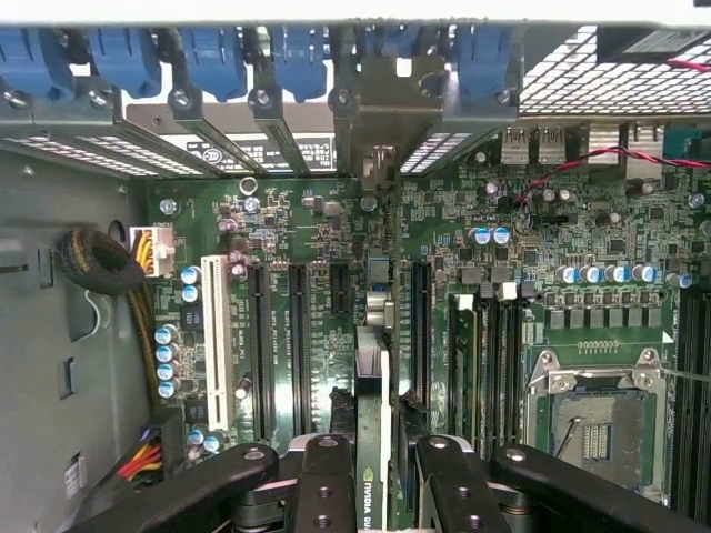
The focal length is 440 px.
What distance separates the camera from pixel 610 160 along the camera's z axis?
0.634 feet

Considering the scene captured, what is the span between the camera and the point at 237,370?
22.3cm

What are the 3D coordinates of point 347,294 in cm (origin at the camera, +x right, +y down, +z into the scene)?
(-0.4, 1.2, 22.0)

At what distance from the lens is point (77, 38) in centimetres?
10.1

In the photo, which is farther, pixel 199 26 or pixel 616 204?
pixel 616 204

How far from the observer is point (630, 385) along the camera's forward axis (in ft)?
0.76

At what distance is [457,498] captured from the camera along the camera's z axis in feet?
0.26

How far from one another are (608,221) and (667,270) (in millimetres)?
48

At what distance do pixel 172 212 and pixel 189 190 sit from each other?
0.01 metres

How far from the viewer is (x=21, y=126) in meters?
0.11

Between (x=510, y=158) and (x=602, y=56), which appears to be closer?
(x=602, y=56)

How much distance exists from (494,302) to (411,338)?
4.6 centimetres

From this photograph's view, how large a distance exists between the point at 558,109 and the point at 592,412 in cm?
15.8

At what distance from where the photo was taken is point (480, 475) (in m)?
0.09

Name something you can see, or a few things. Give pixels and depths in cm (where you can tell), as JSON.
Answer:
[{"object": "gpu", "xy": [372, 445]}, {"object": "silver bracket openings", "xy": [383, 106], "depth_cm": 11.2}, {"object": "square silver processor socket", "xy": [600, 416], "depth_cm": 23.1}, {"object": "white connector strip", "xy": [213, 345], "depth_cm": 21.3}, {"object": "green motherboard", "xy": [323, 222], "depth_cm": 22.0}]

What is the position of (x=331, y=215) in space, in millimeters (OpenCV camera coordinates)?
(-12, -28, 220)

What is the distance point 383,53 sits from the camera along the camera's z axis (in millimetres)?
105

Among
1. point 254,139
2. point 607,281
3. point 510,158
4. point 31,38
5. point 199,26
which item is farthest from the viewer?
point 607,281
